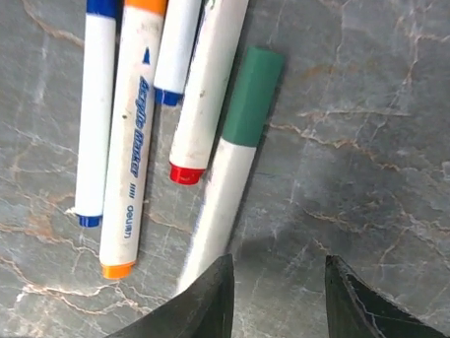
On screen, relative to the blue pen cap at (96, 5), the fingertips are lower.
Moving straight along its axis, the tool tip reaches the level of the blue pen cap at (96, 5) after 0.052 m.
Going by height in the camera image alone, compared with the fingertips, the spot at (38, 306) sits lower.
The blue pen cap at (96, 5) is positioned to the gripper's left.
